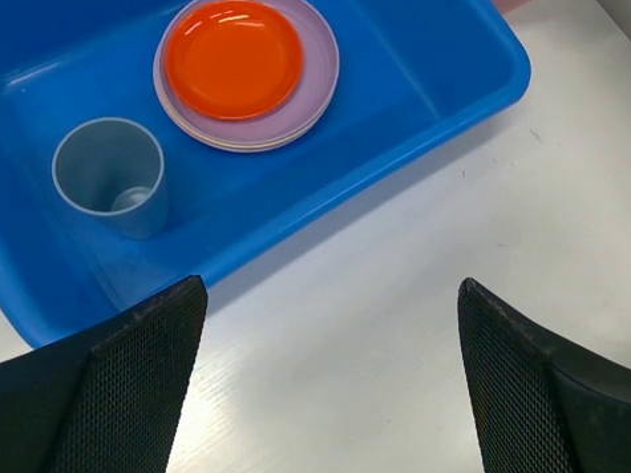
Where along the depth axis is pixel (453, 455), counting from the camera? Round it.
The depth of pixel (453, 455) is 53 centimeters.
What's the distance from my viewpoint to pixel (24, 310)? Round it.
The depth of pixel (24, 310) is 39 centimeters.
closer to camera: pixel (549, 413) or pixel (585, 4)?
Of the two, pixel (549, 413) and pixel (585, 4), the one nearest the camera is pixel (549, 413).
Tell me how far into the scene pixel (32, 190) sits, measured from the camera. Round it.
The distance from the camera to pixel (32, 190) is 55 centimeters.
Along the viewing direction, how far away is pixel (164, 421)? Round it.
Pixel (164, 421) lies at roughly 12 centimeters from the camera.
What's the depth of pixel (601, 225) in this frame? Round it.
Pixel (601, 225) lies at roughly 63 centimeters from the camera.
